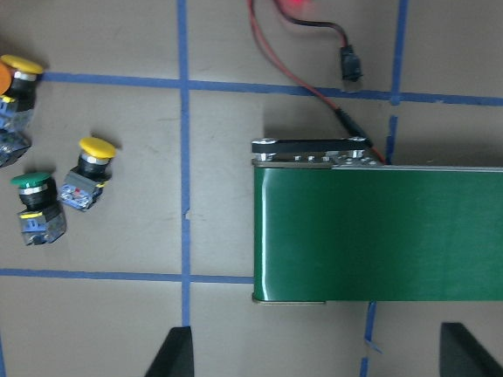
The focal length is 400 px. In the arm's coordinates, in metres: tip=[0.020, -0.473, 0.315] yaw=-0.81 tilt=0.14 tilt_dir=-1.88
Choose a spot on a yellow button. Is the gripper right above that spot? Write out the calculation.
Yellow button: at (93, 147)
Going straight down, the gripper lands at: (279, 187)
Error right in the image ≈ -0.198 m
Error up in the image ≈ 0.040 m
Image right, in the arm's axes = (cos(yaw), sin(yaw)) = (cos(-0.81), sin(-0.81)) = (0.689, -0.724)
Image up, in the arm's axes = (-sin(yaw), cos(yaw)) = (0.724, 0.689)
Move = error right × image right + error up × image up = -0.198 × (0.689, -0.724) + 0.040 × (0.724, 0.689) = (-0.107, 0.171) m
Goal = tip + move = (0.020, -0.473) + (-0.107, 0.171) = (-0.087, -0.302) m
Length of the move = √((-0.107)² + 0.171²) = 0.202 m
Lined up (within 0.02 m)? 0.202 ≥ 0.02, so no
